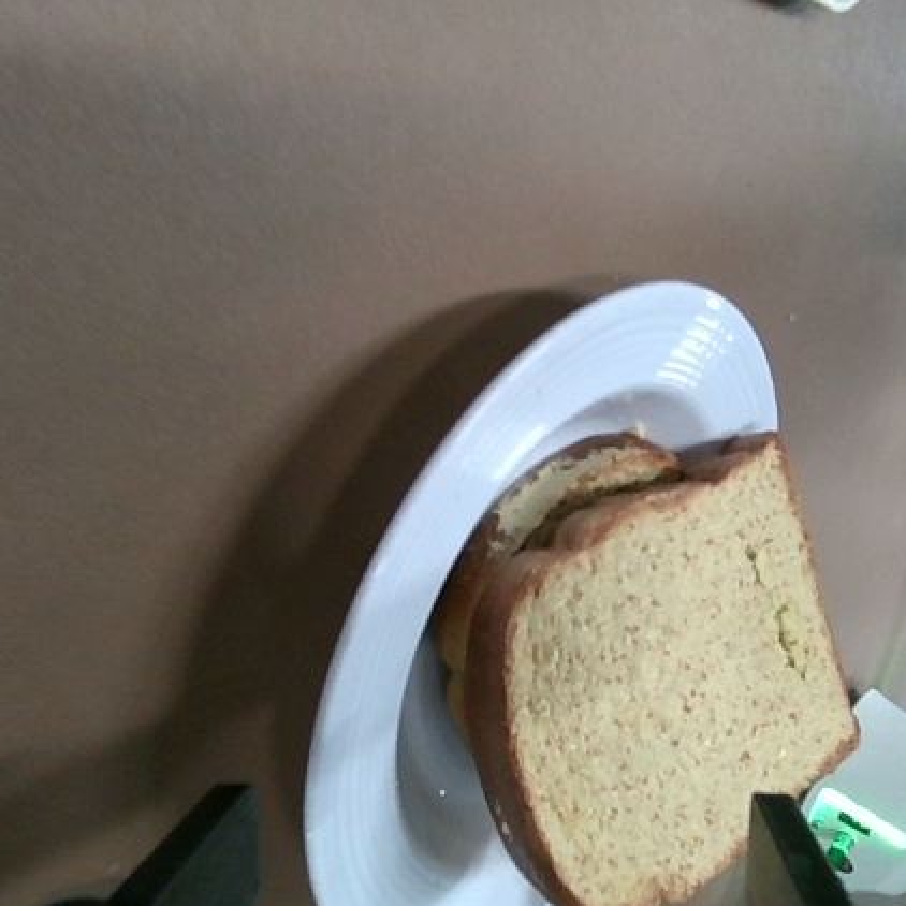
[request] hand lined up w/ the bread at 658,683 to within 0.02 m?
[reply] No.
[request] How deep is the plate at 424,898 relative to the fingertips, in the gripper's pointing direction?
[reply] Approx. 0.062 m.
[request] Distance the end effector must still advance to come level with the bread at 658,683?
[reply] Approx. 0.070 m.
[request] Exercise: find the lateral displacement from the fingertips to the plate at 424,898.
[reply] 0.027 m left.
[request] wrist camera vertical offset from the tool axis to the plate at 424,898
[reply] 0.048 m down.
